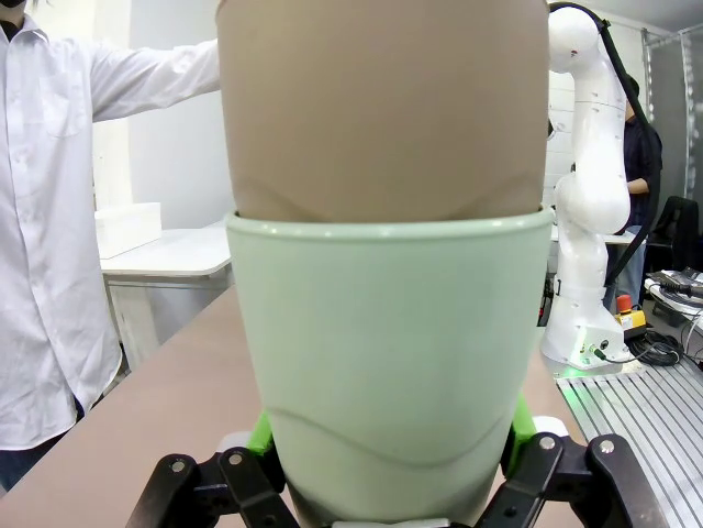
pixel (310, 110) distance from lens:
62 mm
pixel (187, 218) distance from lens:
2263 mm
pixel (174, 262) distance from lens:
1132 mm
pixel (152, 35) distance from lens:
1668 mm
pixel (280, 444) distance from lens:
94 mm
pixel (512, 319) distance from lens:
74 mm
